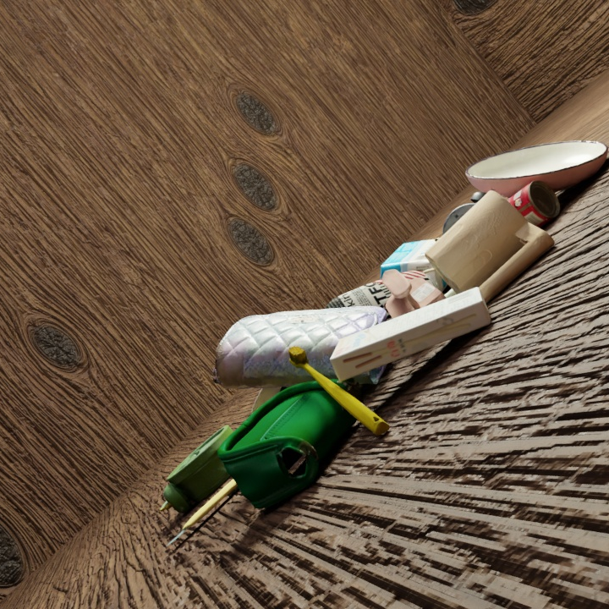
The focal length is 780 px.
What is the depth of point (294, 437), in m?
0.72
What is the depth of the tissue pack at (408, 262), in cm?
115.8
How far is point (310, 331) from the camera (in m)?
0.89
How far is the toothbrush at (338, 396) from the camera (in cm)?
72.9
